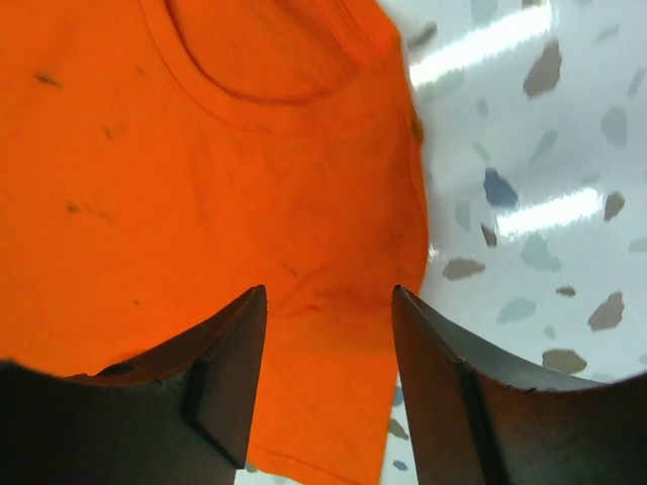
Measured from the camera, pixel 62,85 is 0.233 meters away.
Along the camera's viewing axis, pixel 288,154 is 0.208 meters out.
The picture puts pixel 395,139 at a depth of 0.192 meters.
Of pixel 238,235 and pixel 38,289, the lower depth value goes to pixel 238,235.
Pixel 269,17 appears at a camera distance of 0.188 meters.
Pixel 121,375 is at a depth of 0.068 meters.
